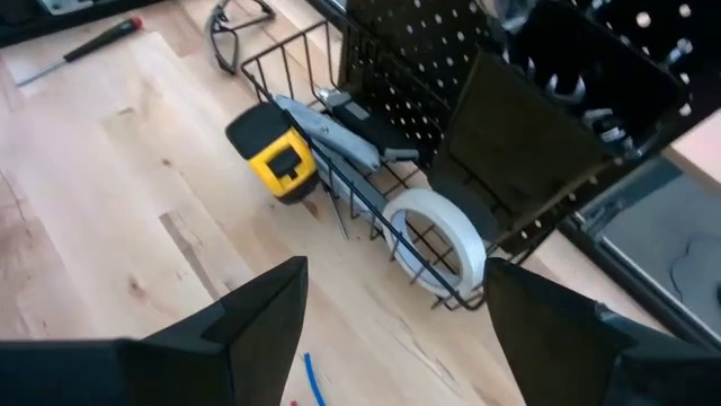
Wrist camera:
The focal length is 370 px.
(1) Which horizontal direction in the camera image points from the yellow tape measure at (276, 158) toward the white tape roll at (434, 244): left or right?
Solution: right
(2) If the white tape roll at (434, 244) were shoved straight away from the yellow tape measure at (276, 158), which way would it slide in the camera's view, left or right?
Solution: right
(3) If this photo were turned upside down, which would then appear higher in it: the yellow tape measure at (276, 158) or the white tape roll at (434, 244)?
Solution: the white tape roll
